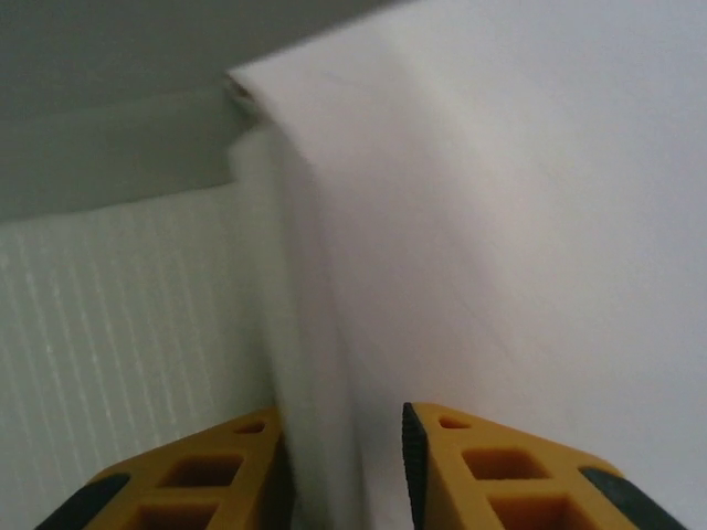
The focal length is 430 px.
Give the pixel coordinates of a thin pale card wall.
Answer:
(322,332)

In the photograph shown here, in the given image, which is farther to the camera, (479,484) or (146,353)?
(146,353)

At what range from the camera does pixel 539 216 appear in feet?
0.293

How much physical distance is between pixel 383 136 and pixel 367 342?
1.67 inches

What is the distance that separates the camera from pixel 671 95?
8.8cm

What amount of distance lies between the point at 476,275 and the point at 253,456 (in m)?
0.055

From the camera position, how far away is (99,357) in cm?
8.9

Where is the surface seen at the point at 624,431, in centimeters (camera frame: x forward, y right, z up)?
(9.6, 6.0, -3.7)

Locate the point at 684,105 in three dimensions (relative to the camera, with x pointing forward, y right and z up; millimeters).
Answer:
(88, 68, 33)

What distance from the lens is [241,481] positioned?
62 mm

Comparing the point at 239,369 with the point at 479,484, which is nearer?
the point at 479,484

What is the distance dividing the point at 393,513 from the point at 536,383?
43mm

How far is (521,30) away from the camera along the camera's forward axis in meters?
0.085

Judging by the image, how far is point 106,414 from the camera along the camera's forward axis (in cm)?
9.0

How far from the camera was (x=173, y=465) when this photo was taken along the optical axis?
0.223 ft

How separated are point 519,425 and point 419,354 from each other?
0.028m

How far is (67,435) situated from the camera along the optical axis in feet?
0.295
